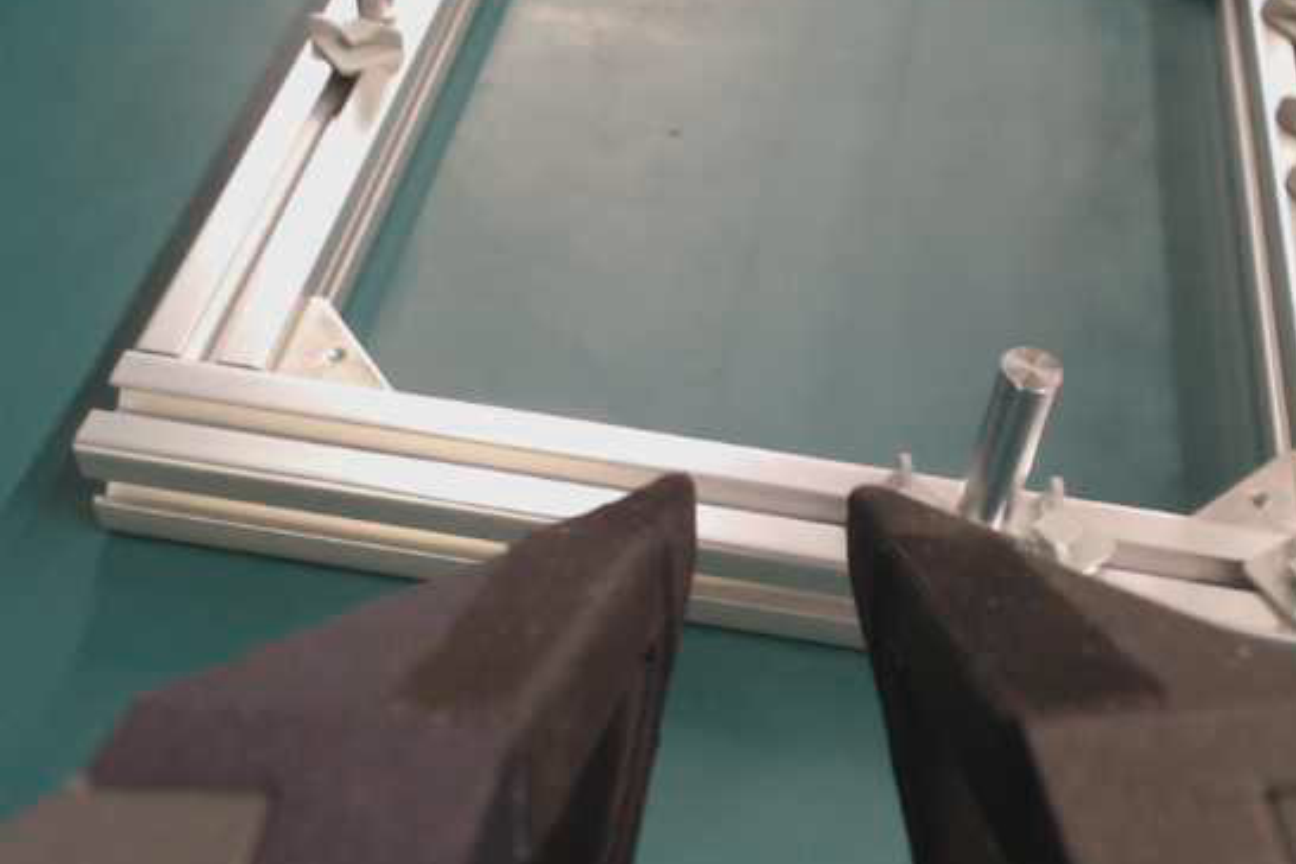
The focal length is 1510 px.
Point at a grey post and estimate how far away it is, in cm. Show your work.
Location: (1026, 390)
Edge pixels: (981, 426), (1037, 445)
Apparent size = √((1037 - 981)² + (445 - 426)²) = 59 px
True size ≈ 1.2 cm
Depth = focal length · true size / apparent size = 1510 · 1.2 / 59 = 30.7 cm
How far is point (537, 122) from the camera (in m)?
0.45
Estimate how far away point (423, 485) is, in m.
0.32
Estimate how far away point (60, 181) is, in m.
0.42
